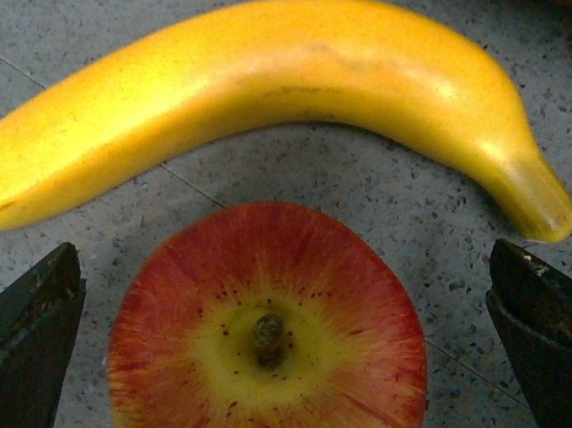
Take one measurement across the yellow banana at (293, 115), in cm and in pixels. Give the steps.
Physical size ≈ 15.5 cm
Opposite edges: (14, 111), (527, 120)
Apparent size = √((527 - 14)² + (120 - 111)²) = 513 px
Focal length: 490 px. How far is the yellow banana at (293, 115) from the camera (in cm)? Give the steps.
Distance = focal length × physical size / apparent size = 490 × 15.5 / 513 = 14.8 cm
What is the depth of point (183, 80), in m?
0.15
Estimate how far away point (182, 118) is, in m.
0.15
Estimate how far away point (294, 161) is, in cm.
17.2
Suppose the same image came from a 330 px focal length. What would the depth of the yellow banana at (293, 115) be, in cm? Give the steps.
Distance = focal length × physical size / apparent size = 330 × 15.5 / 513 = 10.0 cm
